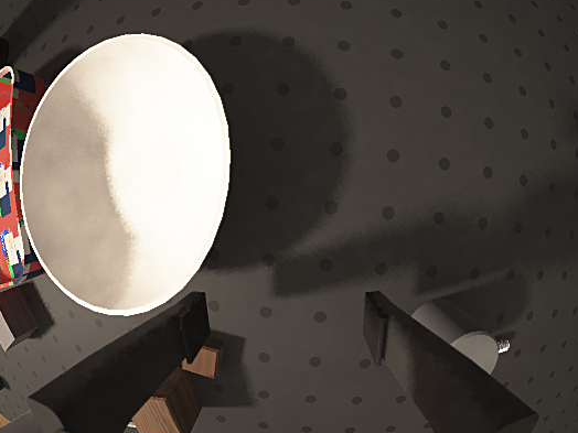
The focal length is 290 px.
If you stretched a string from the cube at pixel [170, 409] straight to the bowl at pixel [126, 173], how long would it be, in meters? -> 0.15 meters.
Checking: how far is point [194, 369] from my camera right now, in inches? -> 6 inches.
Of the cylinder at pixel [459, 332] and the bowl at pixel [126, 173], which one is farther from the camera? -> The bowl.
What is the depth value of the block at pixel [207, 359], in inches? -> 6 inches.
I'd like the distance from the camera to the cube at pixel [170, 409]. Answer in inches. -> 6 inches.
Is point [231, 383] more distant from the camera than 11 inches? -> No.
